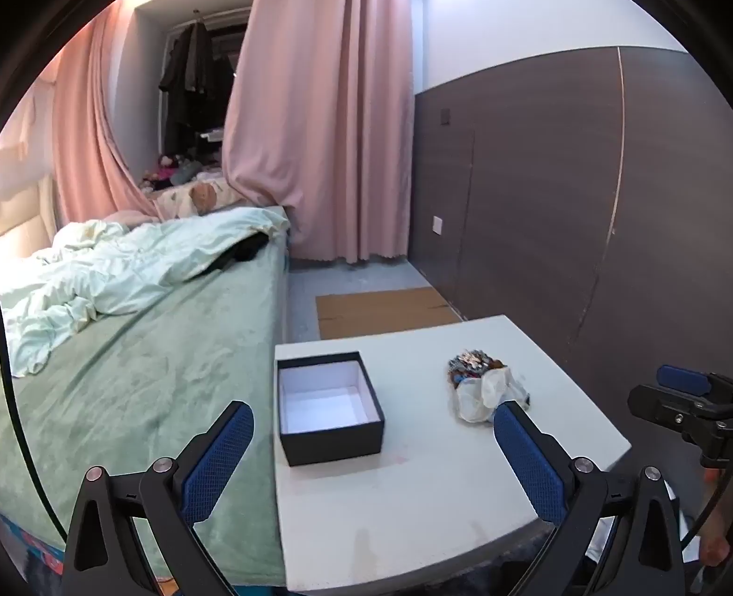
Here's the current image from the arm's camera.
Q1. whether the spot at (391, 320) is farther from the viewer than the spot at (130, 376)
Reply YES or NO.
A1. YES

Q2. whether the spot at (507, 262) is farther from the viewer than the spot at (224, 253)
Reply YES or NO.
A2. YES

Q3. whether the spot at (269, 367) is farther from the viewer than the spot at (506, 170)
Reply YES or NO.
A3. NO

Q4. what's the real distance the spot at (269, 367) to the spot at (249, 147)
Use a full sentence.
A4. The spot at (269, 367) and the spot at (249, 147) sit about 1.439 m from each other.

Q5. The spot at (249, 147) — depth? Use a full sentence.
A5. The distance between the lens and the spot at (249, 147) is 1.371 m.

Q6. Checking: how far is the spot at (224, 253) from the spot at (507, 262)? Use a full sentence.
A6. The real-world distance between the spot at (224, 253) and the spot at (507, 262) is approximately 0.971 m.

